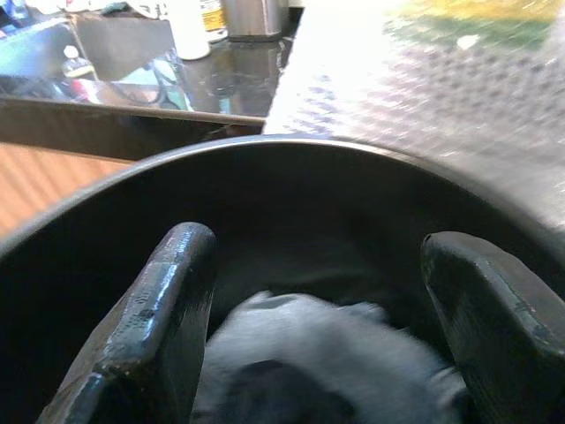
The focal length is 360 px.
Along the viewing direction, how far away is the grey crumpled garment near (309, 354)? 27.2 cm.
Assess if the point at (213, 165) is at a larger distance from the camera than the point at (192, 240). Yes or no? Yes.
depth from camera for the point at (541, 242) 16.3 cm.
